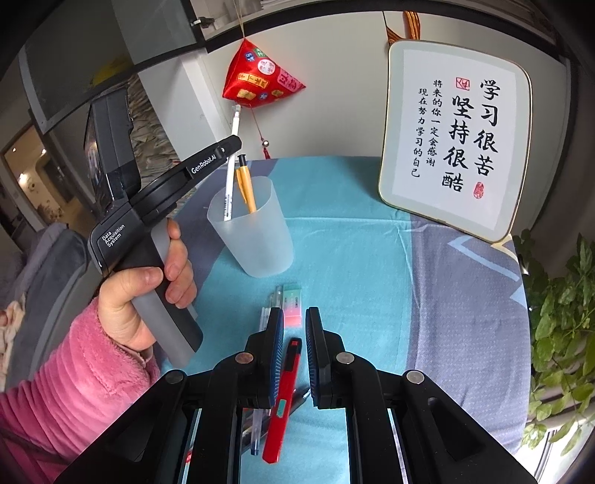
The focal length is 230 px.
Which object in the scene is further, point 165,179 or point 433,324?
point 433,324

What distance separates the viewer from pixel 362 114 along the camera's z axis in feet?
1.618

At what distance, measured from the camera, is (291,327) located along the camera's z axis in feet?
0.718

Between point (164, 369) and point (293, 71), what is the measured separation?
0.666 metres

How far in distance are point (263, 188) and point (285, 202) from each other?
0.120 meters

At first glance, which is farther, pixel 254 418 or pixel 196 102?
pixel 196 102

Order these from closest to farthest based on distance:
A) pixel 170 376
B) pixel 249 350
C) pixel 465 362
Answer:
pixel 170 376, pixel 249 350, pixel 465 362

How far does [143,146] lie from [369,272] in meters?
1.234

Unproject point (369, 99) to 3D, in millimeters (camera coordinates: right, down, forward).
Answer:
(183, -386, 454)

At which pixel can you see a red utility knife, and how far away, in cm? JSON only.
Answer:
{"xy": [283, 402], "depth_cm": 16.2}

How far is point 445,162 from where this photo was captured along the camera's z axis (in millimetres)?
218

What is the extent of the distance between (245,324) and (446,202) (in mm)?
280

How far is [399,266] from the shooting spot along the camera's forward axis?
0.234m

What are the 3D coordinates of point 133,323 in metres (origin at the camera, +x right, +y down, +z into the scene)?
(-0.128, 0.054, 0.142)

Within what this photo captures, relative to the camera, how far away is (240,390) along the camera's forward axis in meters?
0.067

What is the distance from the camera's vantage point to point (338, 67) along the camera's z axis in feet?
1.344

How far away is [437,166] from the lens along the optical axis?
0.228 metres

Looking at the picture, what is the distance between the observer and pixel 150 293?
0.135m

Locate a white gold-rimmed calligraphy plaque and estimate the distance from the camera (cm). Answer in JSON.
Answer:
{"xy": [454, 134], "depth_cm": 19.6}
